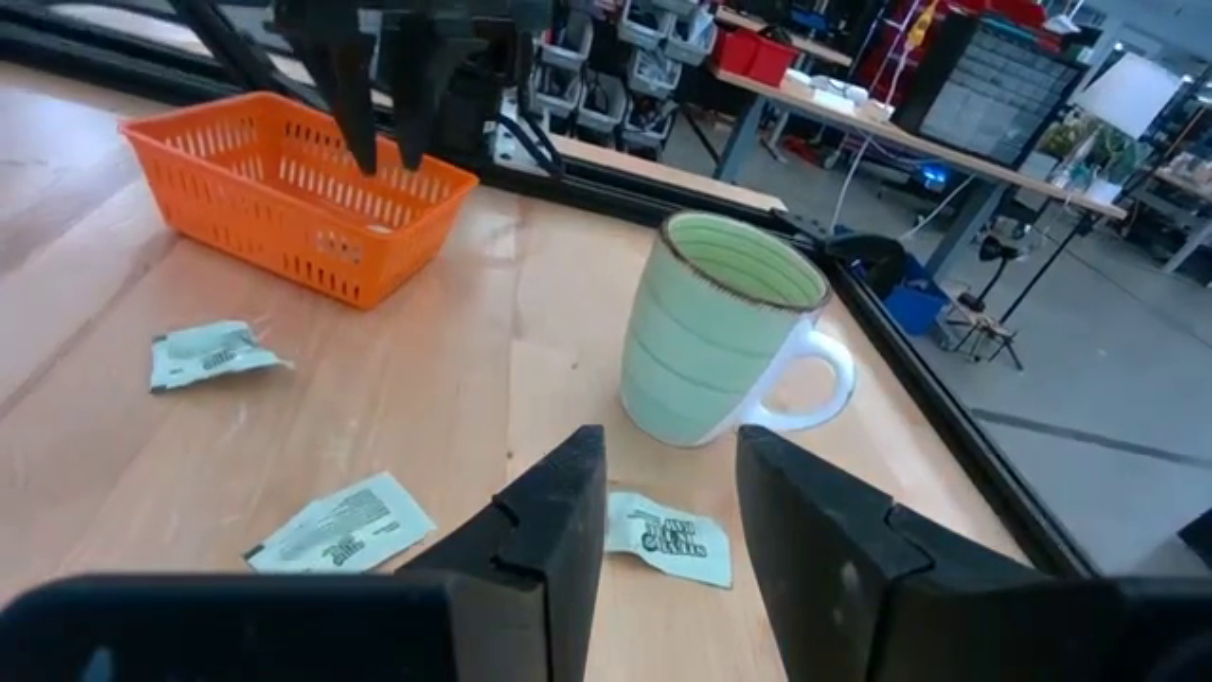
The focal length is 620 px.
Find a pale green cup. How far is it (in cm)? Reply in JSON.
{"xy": [733, 294], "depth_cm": 26.2}
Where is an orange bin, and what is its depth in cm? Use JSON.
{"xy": [262, 190], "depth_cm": 30.2}
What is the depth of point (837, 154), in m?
3.649
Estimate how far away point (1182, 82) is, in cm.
199.9
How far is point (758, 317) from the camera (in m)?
0.265
